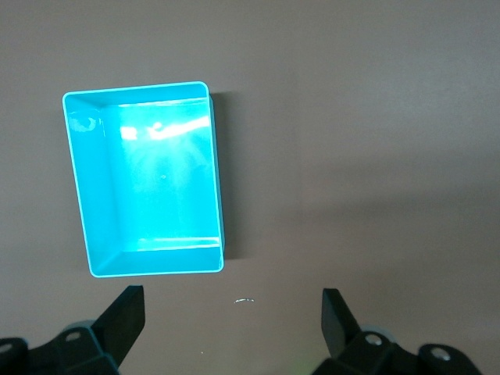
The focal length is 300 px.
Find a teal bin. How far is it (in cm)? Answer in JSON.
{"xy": [143, 148], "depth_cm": 59.4}
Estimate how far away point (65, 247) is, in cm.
63.8
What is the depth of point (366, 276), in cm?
63.5
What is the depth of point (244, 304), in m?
0.654
